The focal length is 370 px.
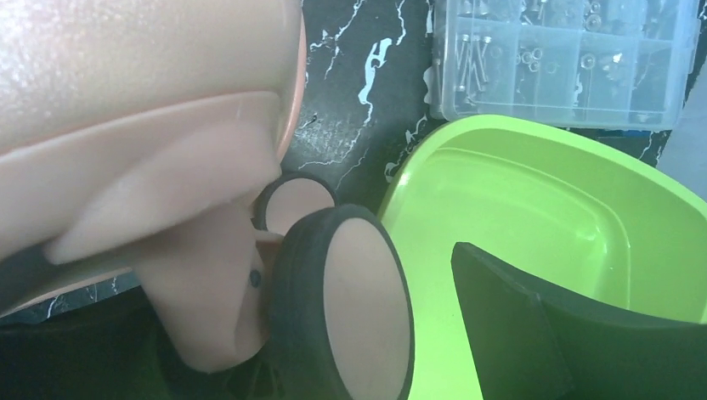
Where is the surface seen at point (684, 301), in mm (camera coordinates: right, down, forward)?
(267, 82, 294)

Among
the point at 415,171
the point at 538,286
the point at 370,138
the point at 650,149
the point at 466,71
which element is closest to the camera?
the point at 538,286

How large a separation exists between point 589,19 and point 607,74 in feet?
0.144

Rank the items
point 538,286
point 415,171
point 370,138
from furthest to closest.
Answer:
point 370,138 → point 415,171 → point 538,286

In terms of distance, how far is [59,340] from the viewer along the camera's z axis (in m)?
0.055

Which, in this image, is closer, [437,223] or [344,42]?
[344,42]

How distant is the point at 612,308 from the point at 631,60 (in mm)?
293

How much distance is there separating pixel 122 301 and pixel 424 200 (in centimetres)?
24.1

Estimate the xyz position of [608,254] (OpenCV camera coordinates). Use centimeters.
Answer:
(23.8, 5.1, 34.1)

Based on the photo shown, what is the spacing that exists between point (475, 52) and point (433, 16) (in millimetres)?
48

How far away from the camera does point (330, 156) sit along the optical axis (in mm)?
280

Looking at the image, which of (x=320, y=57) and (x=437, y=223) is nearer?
(x=320, y=57)

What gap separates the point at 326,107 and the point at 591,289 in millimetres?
299

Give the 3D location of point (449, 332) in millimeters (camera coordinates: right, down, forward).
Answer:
(83, 116, 320)

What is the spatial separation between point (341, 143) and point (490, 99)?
0.371 feet

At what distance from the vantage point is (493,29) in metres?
0.258

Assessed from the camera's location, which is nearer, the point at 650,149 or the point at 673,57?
the point at 673,57

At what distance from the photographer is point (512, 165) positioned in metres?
0.302

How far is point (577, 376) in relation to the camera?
0.067 meters

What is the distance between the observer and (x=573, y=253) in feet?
1.110

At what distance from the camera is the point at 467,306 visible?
5.08 inches

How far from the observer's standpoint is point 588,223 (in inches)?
13.21

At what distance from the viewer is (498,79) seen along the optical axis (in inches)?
10.37
